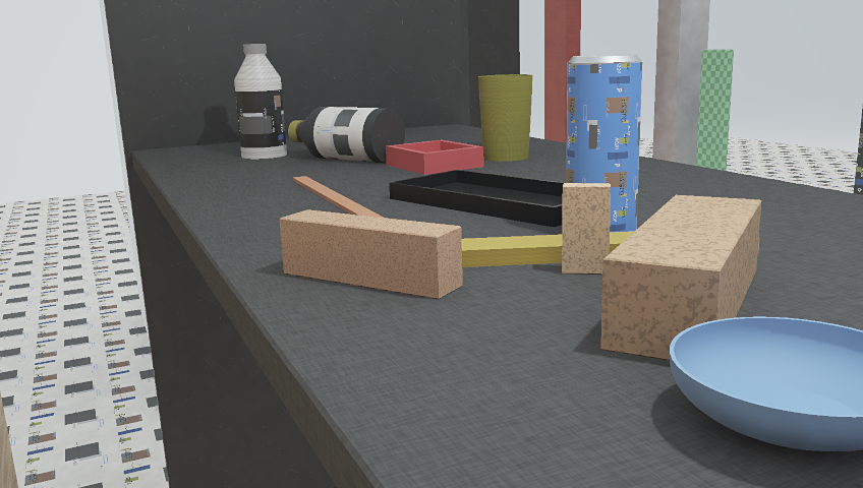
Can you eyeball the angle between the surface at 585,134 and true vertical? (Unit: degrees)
0 degrees.
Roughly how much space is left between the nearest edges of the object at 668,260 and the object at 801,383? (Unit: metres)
0.006 m.
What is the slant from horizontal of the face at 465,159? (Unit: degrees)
90 degrees.
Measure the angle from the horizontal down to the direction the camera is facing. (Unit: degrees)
15 degrees.
